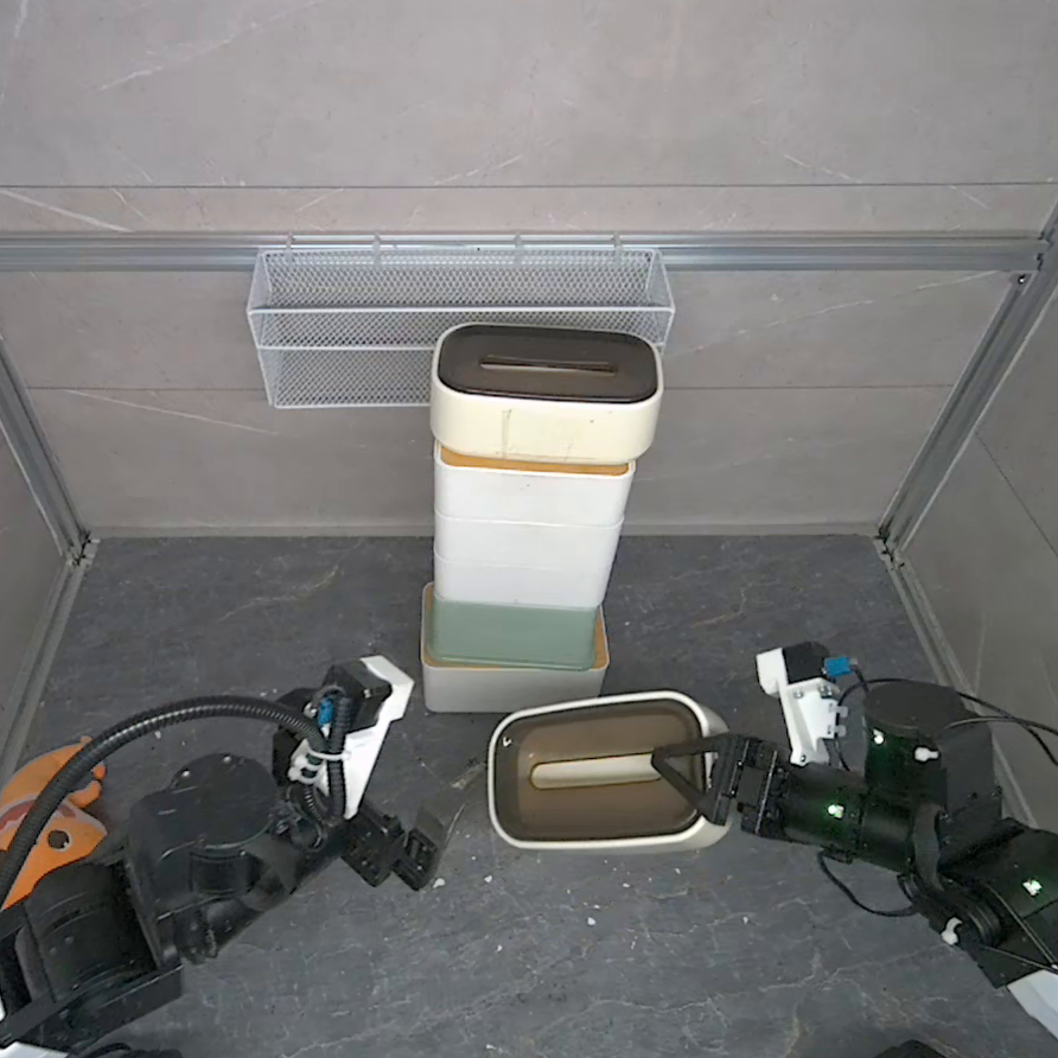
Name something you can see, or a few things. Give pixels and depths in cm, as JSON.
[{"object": "white box grey-blue lid", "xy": [515, 560], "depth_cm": 86.5}, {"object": "bamboo-lid tissue box front", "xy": [515, 560], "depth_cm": 86.5}, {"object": "white wire mesh basket", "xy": [319, 337], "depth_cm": 90.4}]
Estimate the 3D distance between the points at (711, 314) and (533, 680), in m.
0.470
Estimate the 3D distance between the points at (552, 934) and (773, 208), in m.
0.793
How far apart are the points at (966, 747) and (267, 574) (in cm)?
88.7
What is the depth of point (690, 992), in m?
0.842
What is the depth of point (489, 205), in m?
0.911
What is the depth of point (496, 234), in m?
0.930
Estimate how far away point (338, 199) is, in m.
0.902
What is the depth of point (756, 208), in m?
0.916
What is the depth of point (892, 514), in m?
1.248
